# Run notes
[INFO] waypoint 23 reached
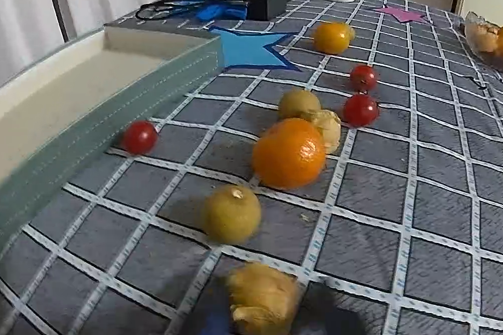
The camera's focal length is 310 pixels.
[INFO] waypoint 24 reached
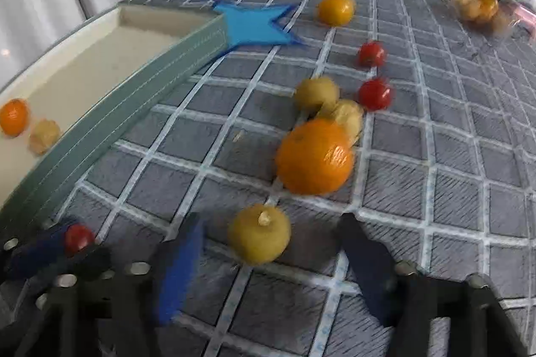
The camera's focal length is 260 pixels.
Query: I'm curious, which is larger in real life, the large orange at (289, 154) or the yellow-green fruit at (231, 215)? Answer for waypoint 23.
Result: The large orange.
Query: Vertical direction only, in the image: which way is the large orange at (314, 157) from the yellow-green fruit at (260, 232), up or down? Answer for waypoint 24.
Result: Up.
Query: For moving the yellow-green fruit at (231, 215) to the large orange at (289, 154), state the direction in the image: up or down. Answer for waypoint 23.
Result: Up.
